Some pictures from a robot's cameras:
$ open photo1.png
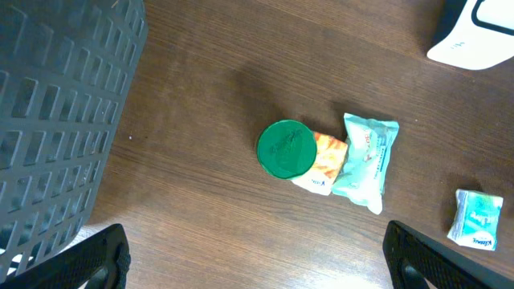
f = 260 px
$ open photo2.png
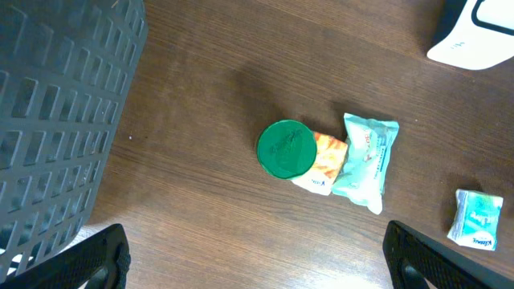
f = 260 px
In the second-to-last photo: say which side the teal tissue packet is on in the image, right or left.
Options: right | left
right
